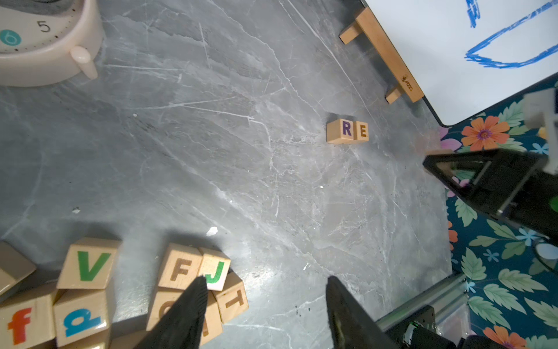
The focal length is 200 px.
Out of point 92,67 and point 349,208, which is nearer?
point 92,67

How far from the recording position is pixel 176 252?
0.574 ft

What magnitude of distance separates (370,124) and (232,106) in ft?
0.933

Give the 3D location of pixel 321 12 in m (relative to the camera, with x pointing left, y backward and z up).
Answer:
(-0.089, -0.333, 0.261)

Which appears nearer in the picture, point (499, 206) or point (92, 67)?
point (92, 67)

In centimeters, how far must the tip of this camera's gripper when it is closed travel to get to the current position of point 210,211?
14.3

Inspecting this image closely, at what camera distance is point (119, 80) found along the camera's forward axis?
0.187 metres

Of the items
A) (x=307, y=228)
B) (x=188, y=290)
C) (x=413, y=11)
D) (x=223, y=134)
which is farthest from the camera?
(x=413, y=11)

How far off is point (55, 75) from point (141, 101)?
0.194ft

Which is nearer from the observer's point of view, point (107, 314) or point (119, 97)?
point (107, 314)

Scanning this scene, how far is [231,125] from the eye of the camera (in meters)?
0.240

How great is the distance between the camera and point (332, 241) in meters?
0.312

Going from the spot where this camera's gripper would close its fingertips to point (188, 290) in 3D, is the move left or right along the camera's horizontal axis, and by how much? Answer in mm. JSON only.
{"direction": "left", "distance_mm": 35}

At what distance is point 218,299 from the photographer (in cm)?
19.1

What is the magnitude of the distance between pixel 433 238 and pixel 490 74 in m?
0.343

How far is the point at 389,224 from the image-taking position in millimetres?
392

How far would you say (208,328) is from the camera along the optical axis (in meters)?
0.184

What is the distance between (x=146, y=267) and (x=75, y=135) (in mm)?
128

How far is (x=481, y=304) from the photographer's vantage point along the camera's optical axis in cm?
54.1

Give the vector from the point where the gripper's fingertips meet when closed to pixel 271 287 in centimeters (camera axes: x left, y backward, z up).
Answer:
(-0.2, -15.7, -8.5)

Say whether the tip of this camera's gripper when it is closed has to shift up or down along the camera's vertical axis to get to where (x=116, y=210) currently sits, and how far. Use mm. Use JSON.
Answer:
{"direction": "up", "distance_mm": 21}

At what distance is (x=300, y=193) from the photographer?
11.24 inches

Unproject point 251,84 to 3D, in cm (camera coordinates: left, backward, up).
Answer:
(2.5, -25.7, 11.2)

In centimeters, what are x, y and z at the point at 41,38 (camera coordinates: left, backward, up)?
(16.7, -14.2, 9.5)

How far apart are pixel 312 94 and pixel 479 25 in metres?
0.291

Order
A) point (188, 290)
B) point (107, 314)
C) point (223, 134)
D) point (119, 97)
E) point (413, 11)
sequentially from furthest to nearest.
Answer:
1. point (413, 11)
2. point (223, 134)
3. point (119, 97)
4. point (107, 314)
5. point (188, 290)

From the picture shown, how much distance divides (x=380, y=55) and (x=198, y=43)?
30.9 centimetres
